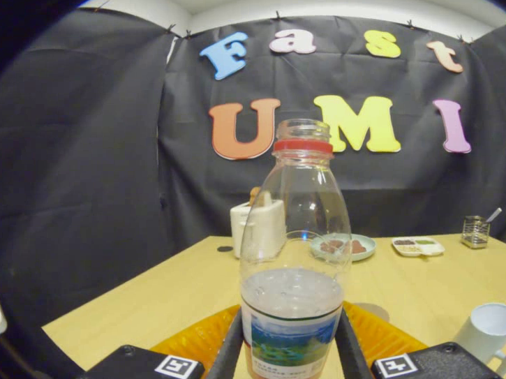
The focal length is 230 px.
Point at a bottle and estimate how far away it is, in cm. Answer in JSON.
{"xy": [295, 239], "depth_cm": 9.9}
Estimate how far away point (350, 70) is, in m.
0.78
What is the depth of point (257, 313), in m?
0.10
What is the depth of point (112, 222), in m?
0.69
